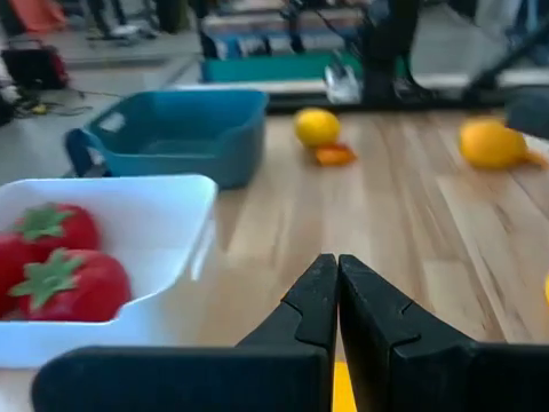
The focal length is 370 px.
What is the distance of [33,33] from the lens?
15.636 feet

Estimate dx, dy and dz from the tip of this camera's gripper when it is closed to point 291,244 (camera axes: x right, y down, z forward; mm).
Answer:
(-3, 17, 253)

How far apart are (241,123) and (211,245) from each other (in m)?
0.270

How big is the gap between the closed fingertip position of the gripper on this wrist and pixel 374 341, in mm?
41

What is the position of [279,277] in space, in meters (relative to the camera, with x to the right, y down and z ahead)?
(0.005, 0.063, 0.327)

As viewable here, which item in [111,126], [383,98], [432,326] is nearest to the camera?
[432,326]

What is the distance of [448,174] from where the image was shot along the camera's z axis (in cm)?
43.0

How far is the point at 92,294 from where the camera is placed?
25.1 cm

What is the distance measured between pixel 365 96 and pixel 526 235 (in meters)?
0.351

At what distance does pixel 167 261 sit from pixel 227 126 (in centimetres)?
24.8

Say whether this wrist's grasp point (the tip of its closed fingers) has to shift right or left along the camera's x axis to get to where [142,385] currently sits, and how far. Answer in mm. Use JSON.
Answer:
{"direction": "left", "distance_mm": 32}

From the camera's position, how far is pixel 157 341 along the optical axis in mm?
247

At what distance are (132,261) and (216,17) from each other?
1485 mm

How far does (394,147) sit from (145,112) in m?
0.350

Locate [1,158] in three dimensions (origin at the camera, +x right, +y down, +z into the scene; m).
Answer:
(-1.930, -0.337, 2.783)

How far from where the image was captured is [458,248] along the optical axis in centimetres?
32.8

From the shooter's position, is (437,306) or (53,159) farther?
(53,159)

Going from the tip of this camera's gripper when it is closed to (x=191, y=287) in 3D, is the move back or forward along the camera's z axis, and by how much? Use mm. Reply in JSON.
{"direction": "forward", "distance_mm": 151}

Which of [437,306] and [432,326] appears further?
[437,306]

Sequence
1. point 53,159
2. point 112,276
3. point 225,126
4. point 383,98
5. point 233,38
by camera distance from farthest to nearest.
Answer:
point 53,159 → point 233,38 → point 383,98 → point 225,126 → point 112,276

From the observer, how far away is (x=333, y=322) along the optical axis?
66 millimetres

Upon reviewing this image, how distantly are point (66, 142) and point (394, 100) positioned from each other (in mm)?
492

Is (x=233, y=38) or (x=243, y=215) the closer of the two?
(x=243, y=215)

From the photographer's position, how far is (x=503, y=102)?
562 millimetres

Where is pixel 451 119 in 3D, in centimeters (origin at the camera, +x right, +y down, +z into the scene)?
(27.6, -13.5, 55.5)

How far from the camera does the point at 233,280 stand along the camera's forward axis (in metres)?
0.329

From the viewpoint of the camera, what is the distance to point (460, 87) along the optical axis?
58.0 centimetres
